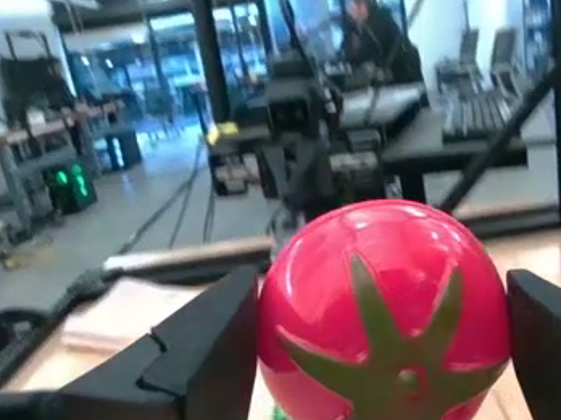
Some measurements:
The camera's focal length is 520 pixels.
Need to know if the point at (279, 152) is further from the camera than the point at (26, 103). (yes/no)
no
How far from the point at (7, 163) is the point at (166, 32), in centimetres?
192.4 centimetres
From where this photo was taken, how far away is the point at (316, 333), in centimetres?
9.3 centimetres
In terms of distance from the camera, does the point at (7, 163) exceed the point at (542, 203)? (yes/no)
yes
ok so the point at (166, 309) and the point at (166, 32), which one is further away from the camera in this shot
the point at (166, 32)
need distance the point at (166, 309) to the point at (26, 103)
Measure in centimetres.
482.5 centimetres
